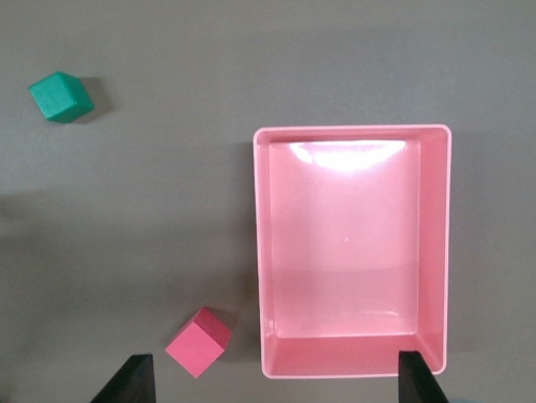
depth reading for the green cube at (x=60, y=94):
542 mm
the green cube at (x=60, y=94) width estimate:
65 mm
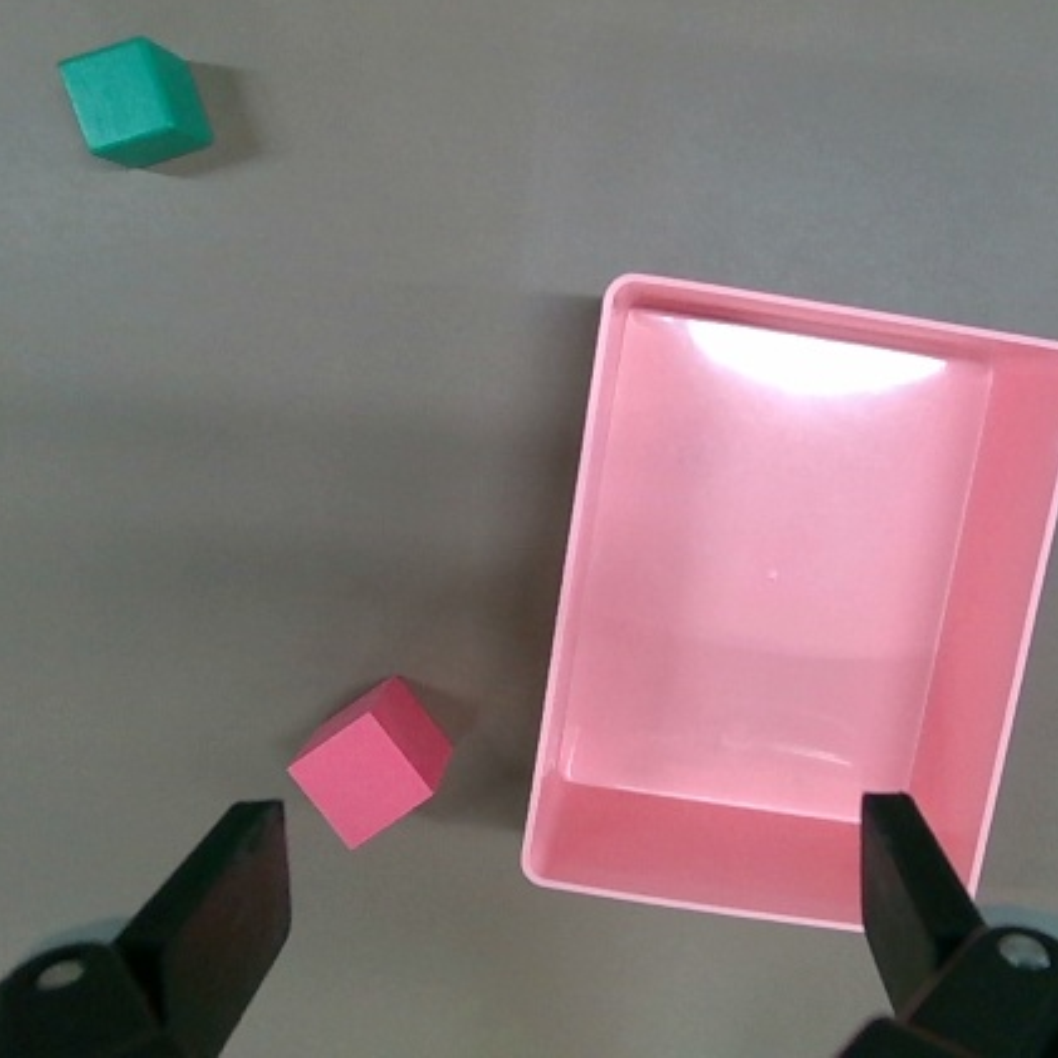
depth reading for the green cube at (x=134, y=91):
503 mm
